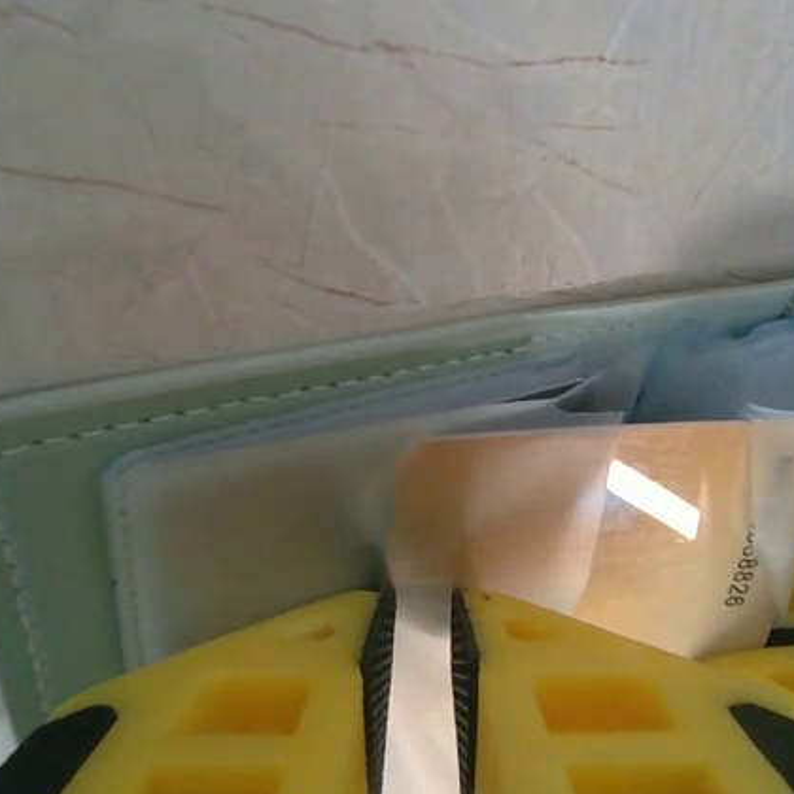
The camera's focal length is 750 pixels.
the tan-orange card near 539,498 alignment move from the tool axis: right 14 millimetres, then up 18 millimetres
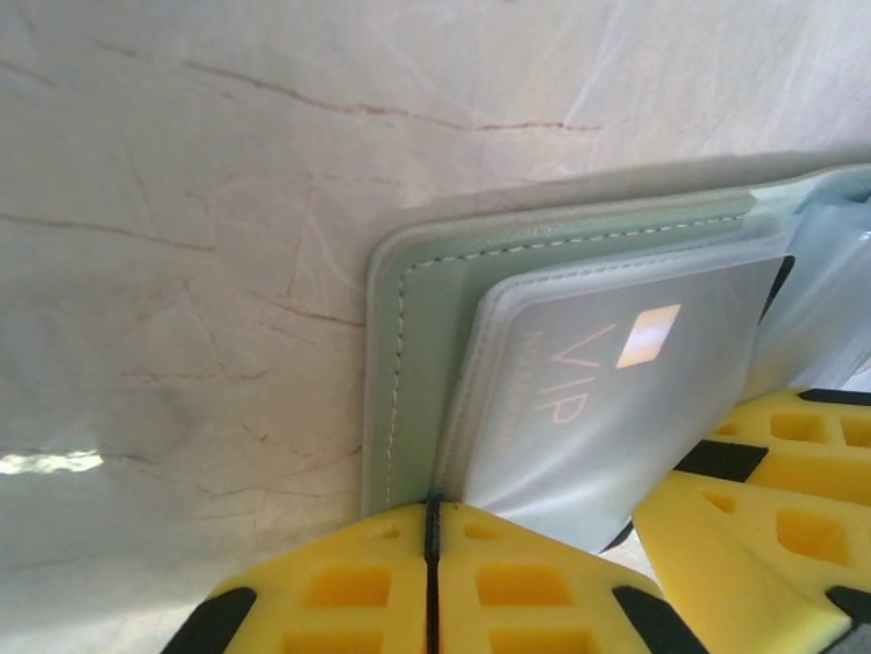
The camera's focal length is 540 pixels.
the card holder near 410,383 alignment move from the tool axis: left 3 millimetres, then up 35 millimetres
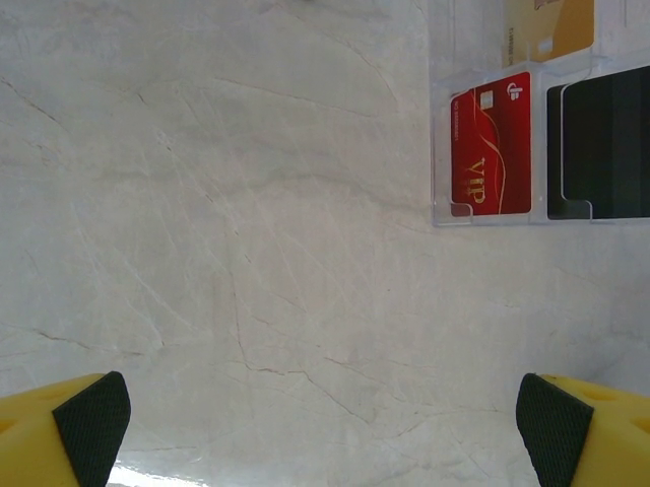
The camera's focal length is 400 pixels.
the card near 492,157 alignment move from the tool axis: right 111 millimetres, then up 11 millimetres
